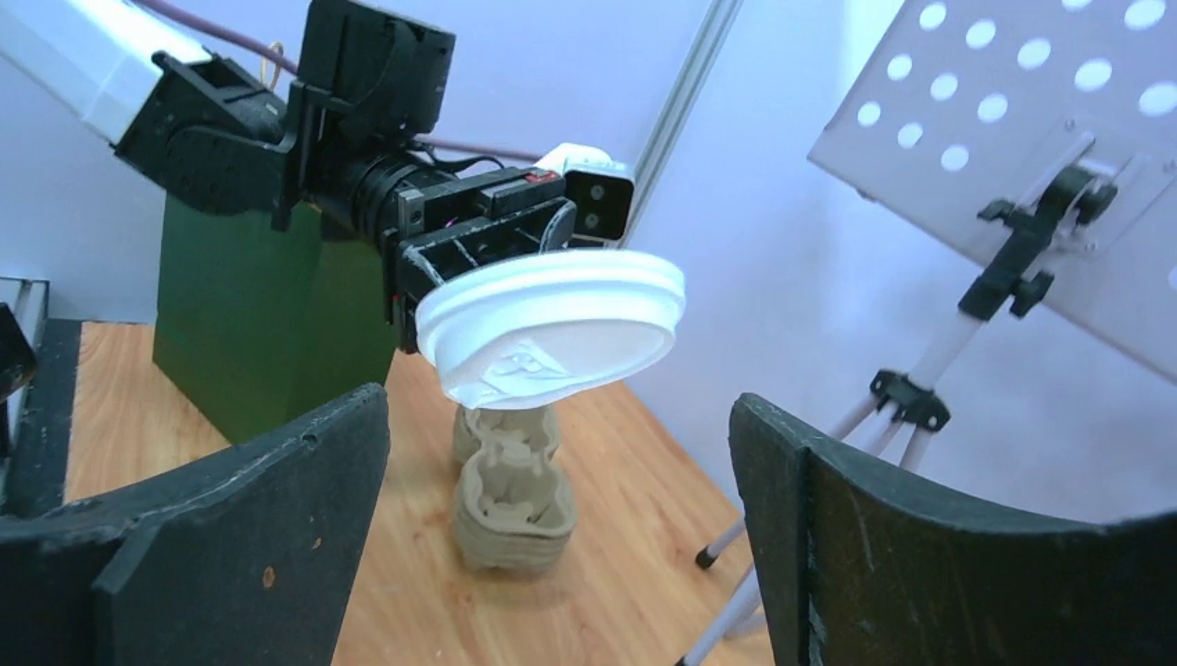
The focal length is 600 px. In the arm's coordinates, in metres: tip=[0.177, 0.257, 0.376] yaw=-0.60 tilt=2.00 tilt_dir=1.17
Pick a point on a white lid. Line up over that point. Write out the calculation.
White lid: at (553, 322)
Spot straight below the gripper: (558, 401)
Offset right in the image ≈ -0.010 m
Offset up in the image ≈ -0.010 m (measured in the arm's xy plane; from this camera angle, the point appears above the landing spot)
Image right, in the arm's axes = (cos(yaw), sin(yaw)) = (cos(-0.60), sin(-0.60)) = (0.825, -0.565)
Image up, in the arm's axes = (-sin(yaw), cos(yaw)) = (0.565, 0.825)
Move = offset right * image right + offset up * image up = -0.010 * (0.825, -0.565) + (-0.010) * (0.565, 0.825) = (-0.014, -0.003) m
Goal = tip + move = (0.177, 0.257) + (-0.014, -0.003) = (0.163, 0.254) m
Distance to move = sqrt((-0.014)^2 + (-0.003)^2) = 0.014 m
Lined up before the move (within 0.02 m)? 0.014 < 0.02, so yes
